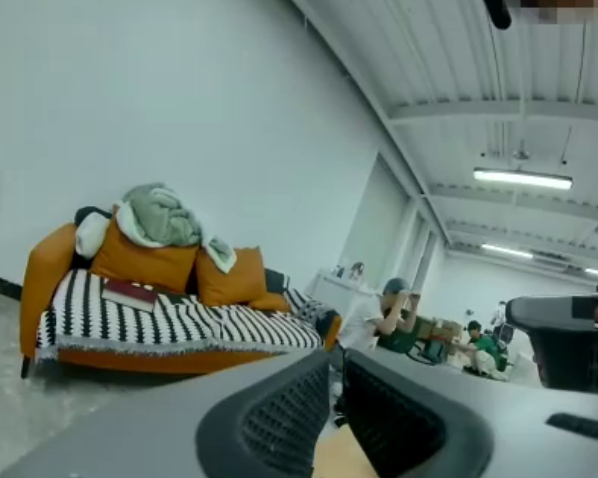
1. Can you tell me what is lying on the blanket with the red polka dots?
The blanket has black and white stripes, not red polka dots; a dark red book lies on it.
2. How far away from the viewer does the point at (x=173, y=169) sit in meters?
It's 1.37 m away.
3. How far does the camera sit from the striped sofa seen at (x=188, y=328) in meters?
The depth is 0.97 m.
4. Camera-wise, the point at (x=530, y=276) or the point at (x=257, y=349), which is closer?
Looks like the point at (x=257, y=349).
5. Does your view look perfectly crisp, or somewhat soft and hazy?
Somewhat soft and hazy
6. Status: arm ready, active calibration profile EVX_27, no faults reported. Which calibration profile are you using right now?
I am using calibration profile EVX_27.
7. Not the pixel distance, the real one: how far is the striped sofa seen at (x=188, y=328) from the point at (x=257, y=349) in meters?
That's roughly 0.38 m.
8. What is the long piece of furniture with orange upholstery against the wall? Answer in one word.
Sofa
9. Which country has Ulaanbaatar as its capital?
Mongolia
